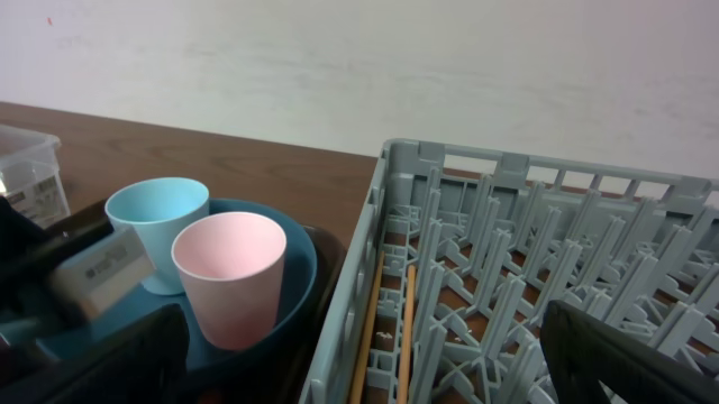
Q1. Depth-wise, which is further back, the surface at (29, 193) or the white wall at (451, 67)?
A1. Given the surface at (29, 193) and the white wall at (451, 67), the farther one from the lens is the white wall at (451, 67).

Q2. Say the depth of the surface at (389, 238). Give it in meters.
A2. Seen from the camera, the surface at (389, 238) lies at a depth of 0.412m.

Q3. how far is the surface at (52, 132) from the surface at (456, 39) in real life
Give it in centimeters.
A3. The straight-line distance between the surface at (456, 39) and the surface at (52, 132) is 69.3cm.

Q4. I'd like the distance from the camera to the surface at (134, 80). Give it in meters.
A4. The surface at (134, 80) sits 0.663m from the camera.

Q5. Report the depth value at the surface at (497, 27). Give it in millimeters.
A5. The surface at (497, 27) sits 509mm from the camera.

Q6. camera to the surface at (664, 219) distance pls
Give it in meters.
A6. The surface at (664, 219) lies at roughly 0.409m from the camera.

